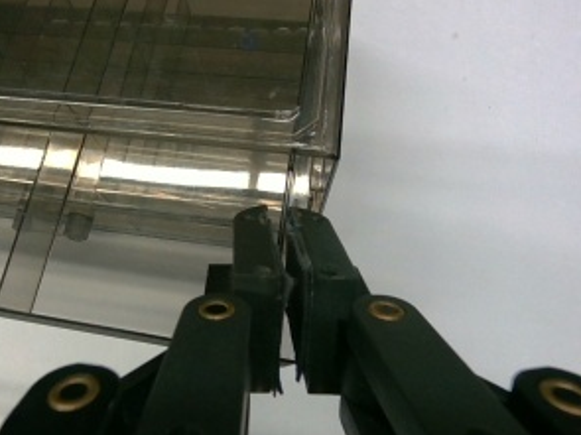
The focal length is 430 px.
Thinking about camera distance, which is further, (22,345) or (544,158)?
(544,158)

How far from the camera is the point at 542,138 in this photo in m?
0.226

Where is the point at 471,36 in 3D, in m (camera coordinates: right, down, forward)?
(0.098, -0.099, 0.245)

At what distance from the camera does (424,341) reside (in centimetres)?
6.9

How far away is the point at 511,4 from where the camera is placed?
253 millimetres

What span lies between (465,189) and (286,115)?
139 mm

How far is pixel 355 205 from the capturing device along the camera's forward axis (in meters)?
0.212

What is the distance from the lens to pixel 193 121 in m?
0.097

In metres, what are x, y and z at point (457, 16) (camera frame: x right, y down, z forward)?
(0.092, -0.112, 0.249)

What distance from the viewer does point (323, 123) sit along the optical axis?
10.6 centimetres

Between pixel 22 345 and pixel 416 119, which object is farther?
pixel 416 119

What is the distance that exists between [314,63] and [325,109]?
1.5cm

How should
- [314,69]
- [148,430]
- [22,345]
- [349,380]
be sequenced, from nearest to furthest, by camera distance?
[148,430], [349,380], [314,69], [22,345]

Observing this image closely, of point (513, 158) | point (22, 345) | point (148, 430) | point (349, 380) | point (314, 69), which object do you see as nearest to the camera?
point (148, 430)

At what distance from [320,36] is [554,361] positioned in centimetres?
16.8

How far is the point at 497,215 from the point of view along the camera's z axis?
0.212 metres

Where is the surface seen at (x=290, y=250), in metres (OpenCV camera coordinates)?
(0.000, 0.008, 0.098)

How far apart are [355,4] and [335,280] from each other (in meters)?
0.217

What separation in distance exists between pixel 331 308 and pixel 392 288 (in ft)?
0.409

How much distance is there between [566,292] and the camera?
0.663 feet

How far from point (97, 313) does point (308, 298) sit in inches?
5.74

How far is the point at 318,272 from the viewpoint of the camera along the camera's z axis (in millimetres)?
82

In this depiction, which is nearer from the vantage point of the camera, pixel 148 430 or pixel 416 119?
pixel 148 430
